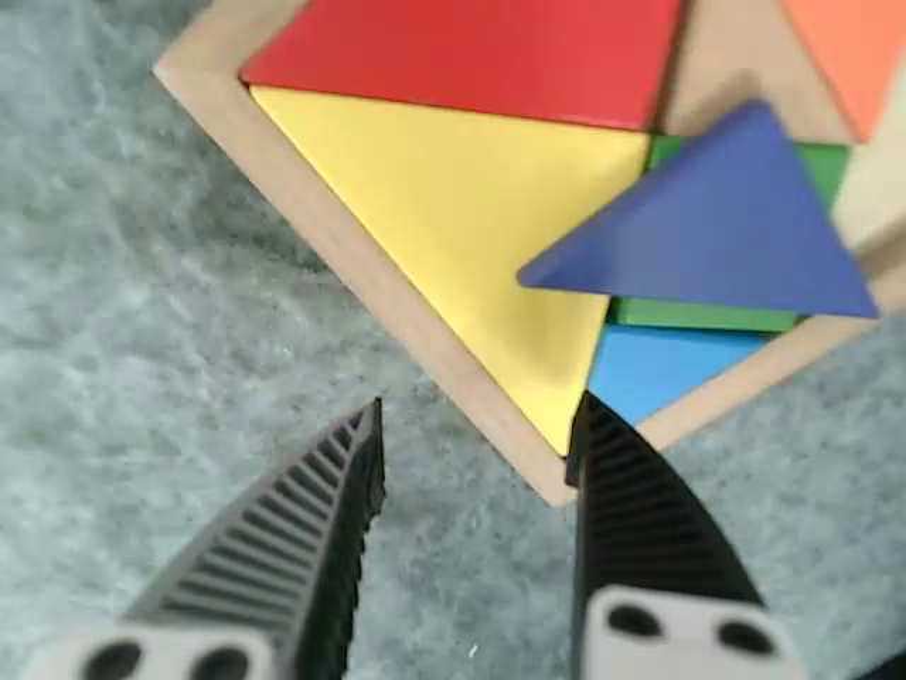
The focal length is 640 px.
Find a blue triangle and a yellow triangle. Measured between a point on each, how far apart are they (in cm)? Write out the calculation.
Blue triangle: pixel (728, 225), depth ≈ 10.6 cm
Yellow triangle: pixel (463, 194), depth ≈ 10.8 cm
Difference in the image plane ≈ 4.4 cm
Depth difference = 10.8 - 10.6 = 0.2 cm
Straight-line distance = √(difference in the image plane² + depth difference²) = √(4.4² + 0.2²) = 4.4 cm
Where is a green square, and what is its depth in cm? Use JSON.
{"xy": [826, 162], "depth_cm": 10.5}
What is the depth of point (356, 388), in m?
0.131
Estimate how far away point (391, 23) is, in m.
0.094
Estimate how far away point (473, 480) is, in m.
0.145
